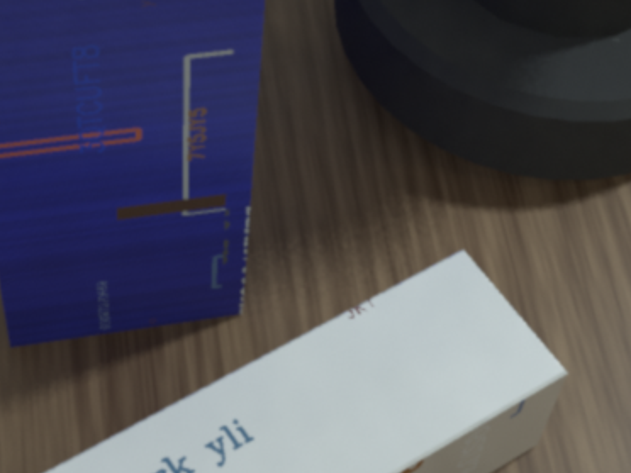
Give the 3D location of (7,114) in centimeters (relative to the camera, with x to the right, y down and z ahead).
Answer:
(-6.6, -2.6, 33.0)

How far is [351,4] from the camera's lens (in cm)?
45.3

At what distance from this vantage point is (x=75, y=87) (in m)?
0.328

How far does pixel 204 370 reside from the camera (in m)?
0.408

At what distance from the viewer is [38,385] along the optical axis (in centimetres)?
40.1

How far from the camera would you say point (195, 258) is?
0.391 meters

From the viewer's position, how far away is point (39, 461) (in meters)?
0.388

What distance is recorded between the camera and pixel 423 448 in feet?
1.166

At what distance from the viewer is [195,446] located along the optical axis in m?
0.351

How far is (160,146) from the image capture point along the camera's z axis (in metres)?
0.350
